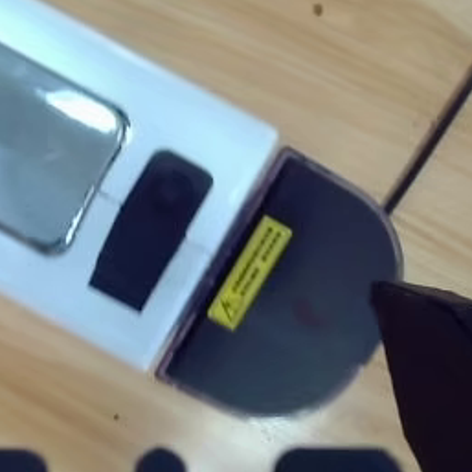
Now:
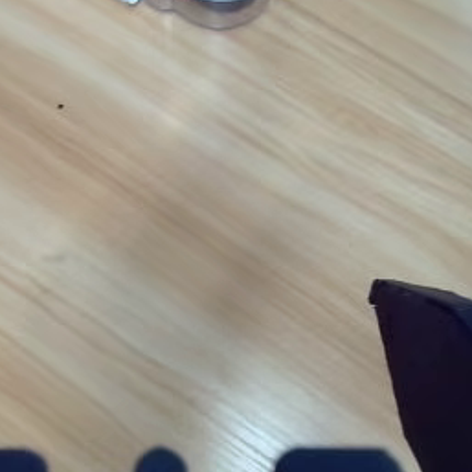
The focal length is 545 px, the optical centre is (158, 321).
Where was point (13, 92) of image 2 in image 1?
[76, 408]
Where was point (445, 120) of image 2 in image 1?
hidden
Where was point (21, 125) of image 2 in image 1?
[86, 436]
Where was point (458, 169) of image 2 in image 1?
hidden
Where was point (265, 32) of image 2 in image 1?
hidden
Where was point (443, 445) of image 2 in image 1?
on the gripper
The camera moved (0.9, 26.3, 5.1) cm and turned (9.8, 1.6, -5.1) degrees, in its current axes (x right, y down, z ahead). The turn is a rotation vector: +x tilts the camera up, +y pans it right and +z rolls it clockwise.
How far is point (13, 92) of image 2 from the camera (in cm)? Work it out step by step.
Match in image 1: (76, 408)
Lens distortion: small
With the camera's turn undone = (76, 408) rotated by (-9.8, -1.6, 5.1) degrees = (44, 499)
Shift in y = 499 − 92 = 407 px
Pixels from centre = 499 − 321 = 178 px
Depth = (focal length × move down − pixels from centre × move ahead) ÷ shift = (545 × 26.3 − 178 × 5.1) ÷ 407 = (14333.5 − 907.8) ÷ 407 = 13425.7 ÷ 407 = 33.0 cm
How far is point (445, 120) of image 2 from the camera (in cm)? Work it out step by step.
Match in image 1: hidden, so can't triangulate
Estimated depth ≈ 31.2 cm
